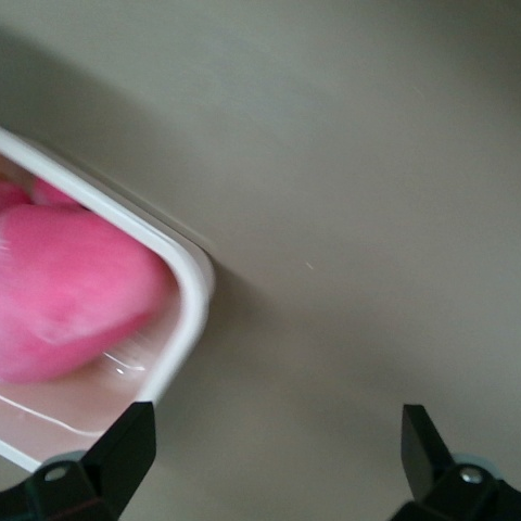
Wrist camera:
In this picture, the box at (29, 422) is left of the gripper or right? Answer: left
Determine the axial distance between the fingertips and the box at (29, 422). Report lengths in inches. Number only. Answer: 9.0
